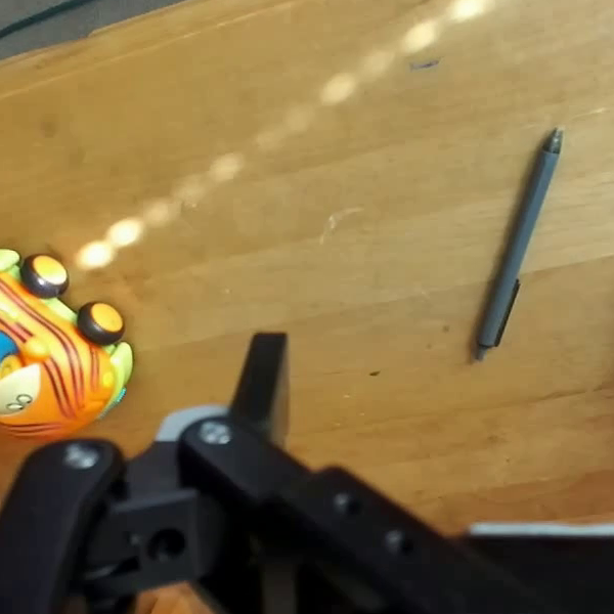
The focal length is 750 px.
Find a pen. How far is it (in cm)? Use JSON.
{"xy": [506, 286], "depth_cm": 42.7}
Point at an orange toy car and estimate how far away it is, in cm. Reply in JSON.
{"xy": [41, 357], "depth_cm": 42.5}
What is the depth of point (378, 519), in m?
0.089
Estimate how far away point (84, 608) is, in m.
0.088
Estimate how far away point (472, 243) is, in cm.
42.6
